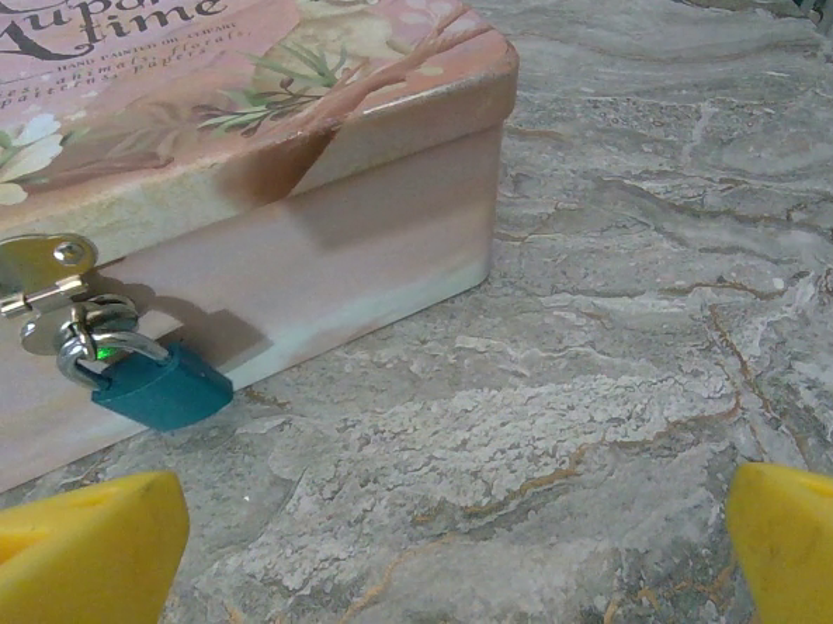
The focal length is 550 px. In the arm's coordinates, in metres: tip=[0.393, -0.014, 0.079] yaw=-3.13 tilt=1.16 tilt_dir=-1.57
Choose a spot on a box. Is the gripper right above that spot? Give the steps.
Box: pixel (267, 128)
Spot straight below the gripper: (456, 586)
Offset right in the image ≈ -0.040 m
Offset up in the image ≈ 0.071 m
Image right, in the arm's axes = (cos(yaw), sin(yaw)) = (cos(-3.13), sin(-3.13)) = (-1.000, -0.012)
Image up, in the arm's axes = (-sin(yaw), cos(yaw)) = (0.012, -1.000)
Move = offset right × image right + offset up × image up = -0.040 × (-1.000, -0.012) + 0.071 × (0.012, -1.000) = (0.041, -0.071) m
Goal = tip + move = (0.393, -0.014) + (0.041, -0.071) = (0.434, -0.085) m
Distance to move = √(0.041² + (-0.071)²) = 0.082 m
Lined up (within 0.02 m)? 0.082 ≥ 0.02, so no
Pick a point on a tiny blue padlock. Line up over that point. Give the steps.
Tiny blue padlock: pixel (166, 388)
Spot straight below the gripper: (456, 586)
Offset right in the image ≈ -0.073 m
Offset up in the image ≈ 0.038 m
Image right, in the arm's axes = (cos(yaw), sin(yaw)) = (cos(-3.13), sin(-3.13)) = (-1.000, -0.012)
Image up, in the arm's axes = (-sin(yaw), cos(yaw)) = (0.012, -1.000)
Move = offset right × image right + offset up × image up = -0.073 × (-1.000, -0.012) + 0.038 × (0.012, -1.000) = (0.073, -0.037) m
Goal = tip + move = (0.393, -0.014) + (0.073, -0.037) = (0.466, -0.051) m
Distance to move = √(0.073² + (-0.037)²) = 0.082 m
Lined up before the move (within 0.02 m)? 0.082 ≥ 0.02, so no
